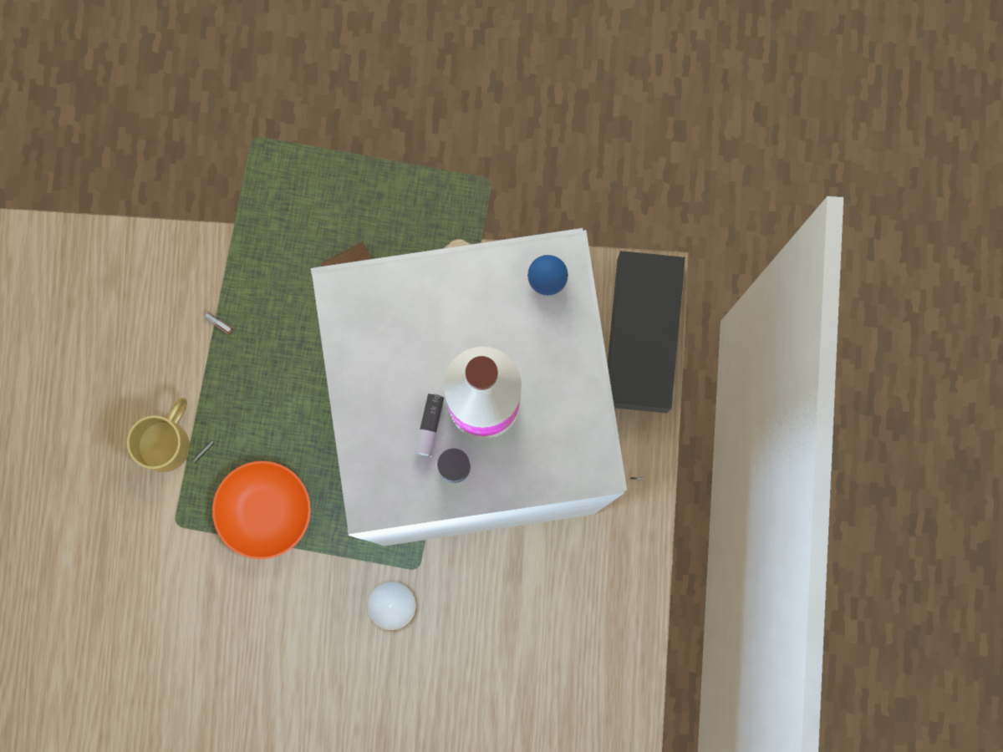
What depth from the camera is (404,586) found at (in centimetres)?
253.2

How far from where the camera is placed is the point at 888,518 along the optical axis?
10.829ft

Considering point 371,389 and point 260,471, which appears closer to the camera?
point 371,389

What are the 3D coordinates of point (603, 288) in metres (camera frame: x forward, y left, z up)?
(2.625, -0.145, 0.125)

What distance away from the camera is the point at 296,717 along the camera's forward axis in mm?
2557

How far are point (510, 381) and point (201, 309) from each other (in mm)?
966

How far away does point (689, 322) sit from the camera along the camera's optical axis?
333.9cm

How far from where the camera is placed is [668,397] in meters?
2.54

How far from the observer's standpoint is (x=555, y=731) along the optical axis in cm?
255.5

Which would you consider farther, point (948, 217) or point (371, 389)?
point (948, 217)

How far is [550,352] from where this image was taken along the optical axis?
6.498 feet

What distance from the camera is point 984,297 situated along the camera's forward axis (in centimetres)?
334.6

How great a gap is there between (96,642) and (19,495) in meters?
0.23

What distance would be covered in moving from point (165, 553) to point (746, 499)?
0.88 meters

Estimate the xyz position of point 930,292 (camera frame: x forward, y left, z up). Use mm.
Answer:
(3346, -781, 151)

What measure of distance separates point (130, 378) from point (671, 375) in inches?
30.09
